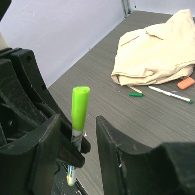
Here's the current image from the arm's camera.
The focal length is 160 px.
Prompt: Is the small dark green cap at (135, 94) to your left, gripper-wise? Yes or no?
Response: no

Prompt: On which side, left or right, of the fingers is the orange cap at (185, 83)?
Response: right

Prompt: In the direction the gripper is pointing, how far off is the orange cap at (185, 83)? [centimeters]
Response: 24.1 centimeters

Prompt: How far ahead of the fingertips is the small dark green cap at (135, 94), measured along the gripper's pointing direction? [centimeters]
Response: 25.5 centimeters

